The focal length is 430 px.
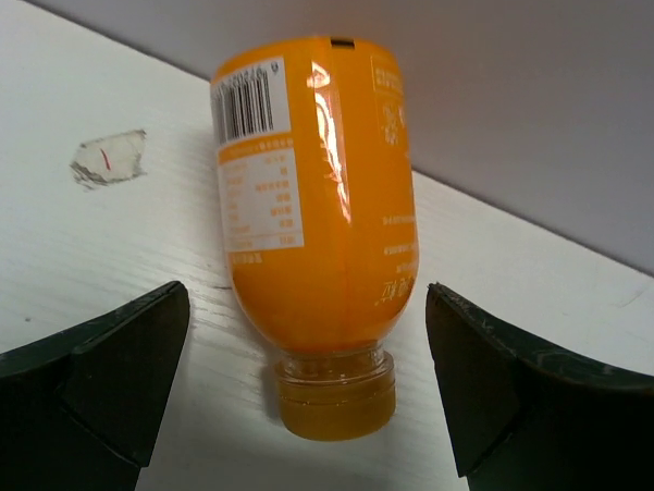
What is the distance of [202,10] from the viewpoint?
0.147 meters

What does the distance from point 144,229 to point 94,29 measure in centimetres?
8.9

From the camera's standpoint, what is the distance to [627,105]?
0.128m

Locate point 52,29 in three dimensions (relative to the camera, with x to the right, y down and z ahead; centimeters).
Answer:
(-11.3, -8.9, 17.2)

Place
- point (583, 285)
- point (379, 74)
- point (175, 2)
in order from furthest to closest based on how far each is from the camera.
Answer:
point (583, 285) > point (175, 2) > point (379, 74)

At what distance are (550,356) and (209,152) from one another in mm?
143

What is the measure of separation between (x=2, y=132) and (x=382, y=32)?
14.4cm

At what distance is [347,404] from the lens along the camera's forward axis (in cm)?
12.6

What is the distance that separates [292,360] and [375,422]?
32mm

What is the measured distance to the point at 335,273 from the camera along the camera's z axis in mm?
116

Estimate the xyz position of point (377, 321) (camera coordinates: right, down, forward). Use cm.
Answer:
(1.4, 2.2, 12.4)

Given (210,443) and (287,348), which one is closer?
(287,348)

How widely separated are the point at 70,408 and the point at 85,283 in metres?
0.083

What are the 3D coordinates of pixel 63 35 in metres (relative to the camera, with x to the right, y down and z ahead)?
(-0.109, -0.087, 0.172)

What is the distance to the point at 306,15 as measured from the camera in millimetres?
135

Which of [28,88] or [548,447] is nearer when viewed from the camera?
[548,447]

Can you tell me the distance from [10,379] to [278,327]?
0.068 metres

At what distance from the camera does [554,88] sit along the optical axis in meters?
0.131

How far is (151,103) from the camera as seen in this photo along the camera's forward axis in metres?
0.174

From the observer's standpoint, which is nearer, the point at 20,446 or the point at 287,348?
the point at 20,446

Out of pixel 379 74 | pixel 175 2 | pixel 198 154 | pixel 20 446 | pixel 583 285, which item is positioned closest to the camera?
pixel 20 446

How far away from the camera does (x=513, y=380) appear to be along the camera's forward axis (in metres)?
0.081

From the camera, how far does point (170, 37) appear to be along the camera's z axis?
0.165 metres
